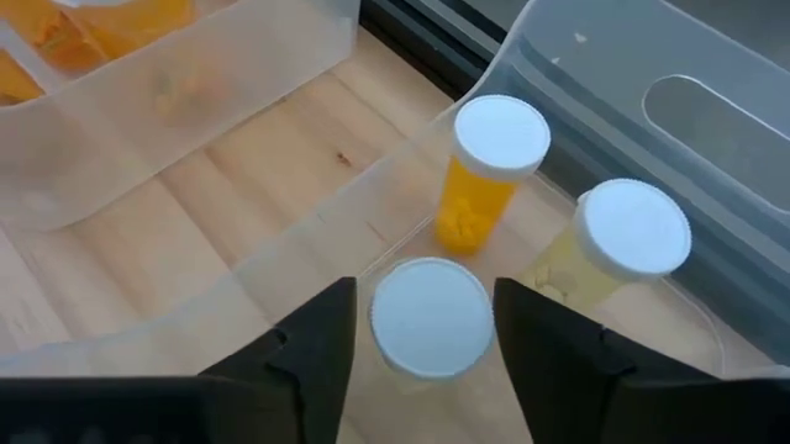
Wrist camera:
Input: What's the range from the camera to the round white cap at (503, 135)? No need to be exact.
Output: Around 104mm.
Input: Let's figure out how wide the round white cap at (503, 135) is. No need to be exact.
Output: Around 25mm.
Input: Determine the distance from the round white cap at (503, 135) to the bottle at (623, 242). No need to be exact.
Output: Around 39mm.
